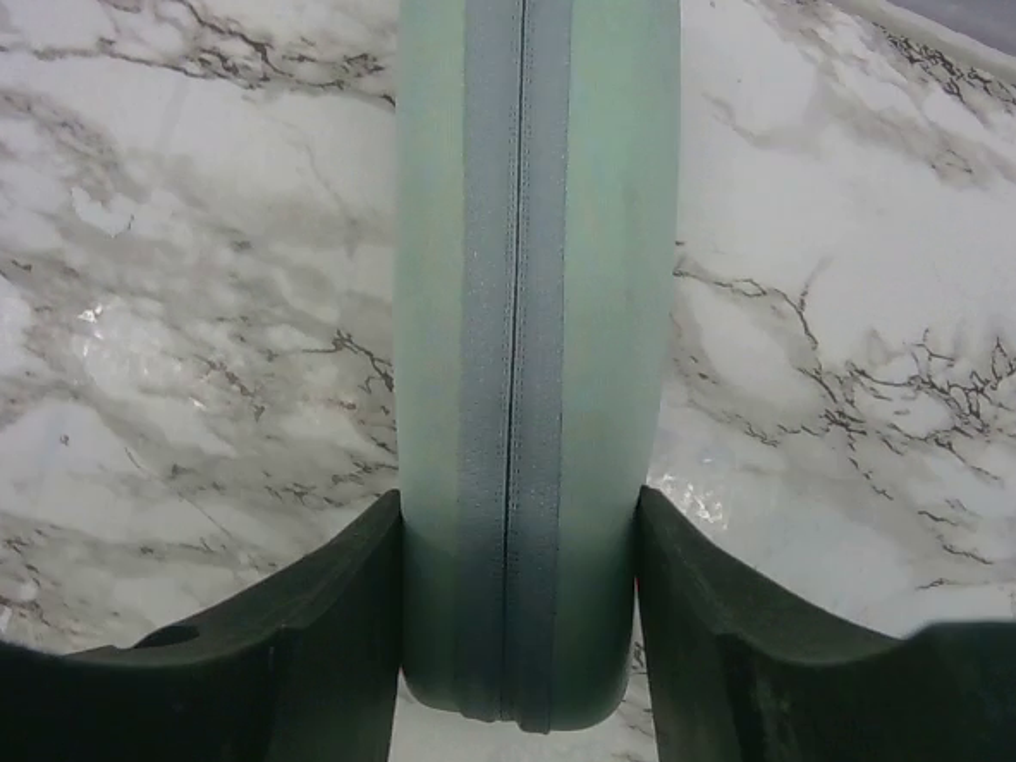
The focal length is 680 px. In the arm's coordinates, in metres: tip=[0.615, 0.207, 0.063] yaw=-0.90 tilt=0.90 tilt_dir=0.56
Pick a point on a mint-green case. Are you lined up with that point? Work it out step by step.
Mint-green case: at (540, 104)
Where the gripper would land if it went straight down: (527, 505)
Error right in the image ≈ -0.001 m
Error up in the image ≈ 0.073 m
Image right, in the arm's axes = (cos(yaw), sin(yaw)) = (cos(-0.90), sin(-0.90)) = (0.622, -0.783)
Image up, in the arm's axes = (-sin(yaw), cos(yaw)) = (0.783, 0.622)
Move = error right * image right + error up * image up = -0.001 * (0.622, -0.783) + 0.073 * (0.783, 0.622) = (0.057, 0.046) m
Goal = tip + move = (0.615, 0.207) + (0.057, 0.046) = (0.672, 0.253) m
Length of the move = sqrt(0.057^2 + 0.046^2) = 0.073 m
Lined up (within 0.02 m)? 0.073 >= 0.02, so no
